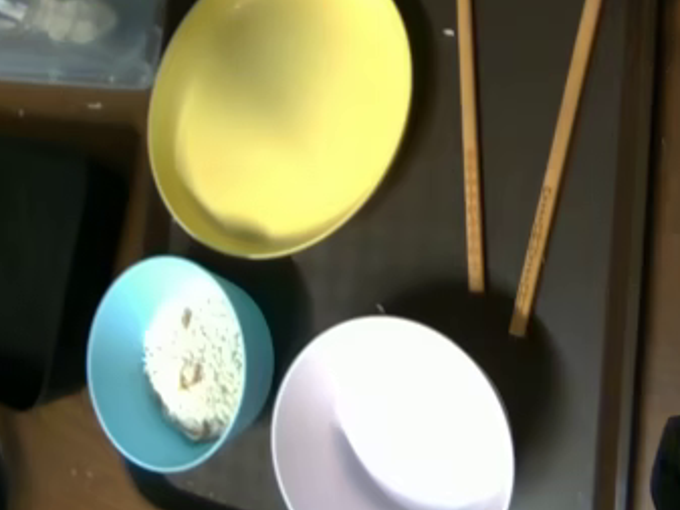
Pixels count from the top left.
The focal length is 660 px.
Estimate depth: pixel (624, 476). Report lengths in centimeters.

29.1 cm

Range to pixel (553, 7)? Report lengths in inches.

12.7 in

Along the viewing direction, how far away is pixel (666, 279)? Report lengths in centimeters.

29.4 cm

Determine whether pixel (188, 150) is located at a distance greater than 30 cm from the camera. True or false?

true

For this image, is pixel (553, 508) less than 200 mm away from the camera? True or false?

false

